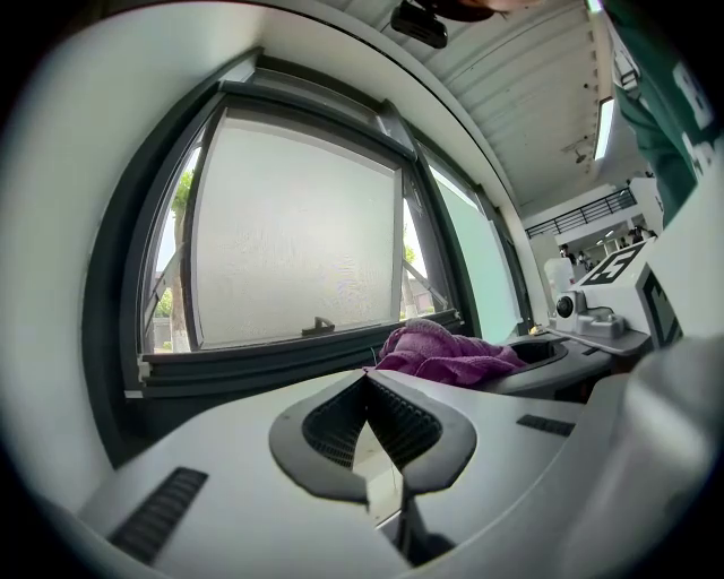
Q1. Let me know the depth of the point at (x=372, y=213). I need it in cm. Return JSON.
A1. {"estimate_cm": 67.4}

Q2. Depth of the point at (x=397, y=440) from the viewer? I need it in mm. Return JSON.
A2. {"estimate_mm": 71}

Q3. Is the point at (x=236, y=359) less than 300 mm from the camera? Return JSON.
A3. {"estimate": true}

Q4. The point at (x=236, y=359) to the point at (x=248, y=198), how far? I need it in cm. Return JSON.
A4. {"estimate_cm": 45.7}

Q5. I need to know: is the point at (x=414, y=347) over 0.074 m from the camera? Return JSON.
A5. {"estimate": true}

